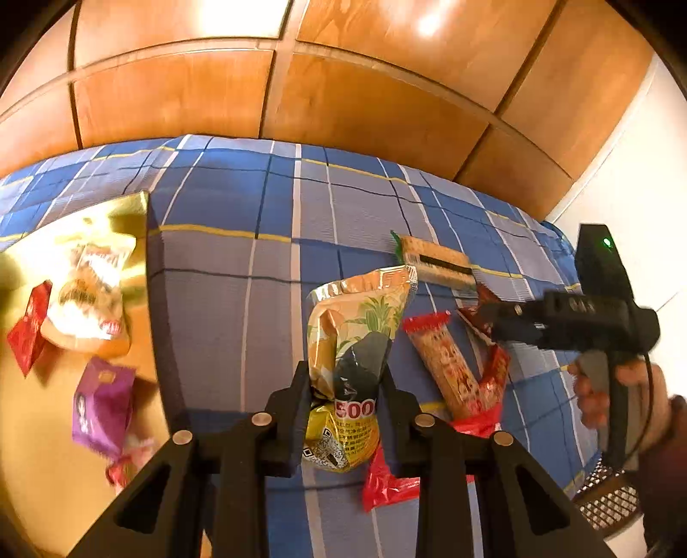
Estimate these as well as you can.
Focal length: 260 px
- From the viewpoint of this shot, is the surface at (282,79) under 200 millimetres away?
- nope
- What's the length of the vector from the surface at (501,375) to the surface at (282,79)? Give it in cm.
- 45.9 centimetres
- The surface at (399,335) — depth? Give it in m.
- 0.217 metres
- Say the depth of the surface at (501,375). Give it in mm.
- 202 millimetres
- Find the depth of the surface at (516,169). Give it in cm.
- 44.0 centimetres
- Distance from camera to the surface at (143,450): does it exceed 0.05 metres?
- yep
